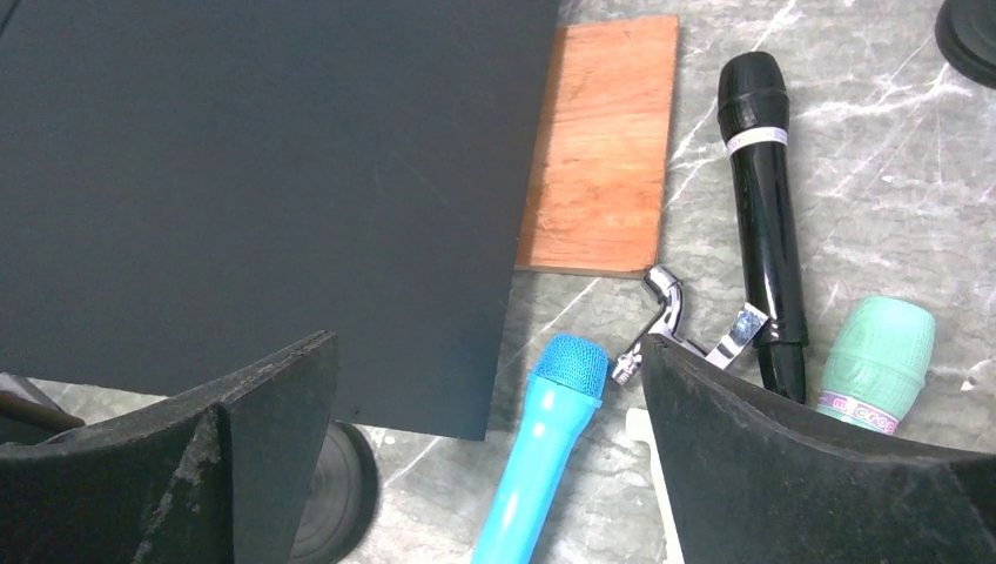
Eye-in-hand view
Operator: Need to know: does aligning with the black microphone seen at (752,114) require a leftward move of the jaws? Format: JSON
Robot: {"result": false}
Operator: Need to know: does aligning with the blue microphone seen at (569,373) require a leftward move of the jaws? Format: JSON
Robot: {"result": false}
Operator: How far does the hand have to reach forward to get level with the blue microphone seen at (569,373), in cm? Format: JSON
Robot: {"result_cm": 7.4}
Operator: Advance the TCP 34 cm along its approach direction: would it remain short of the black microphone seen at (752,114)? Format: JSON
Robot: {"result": false}
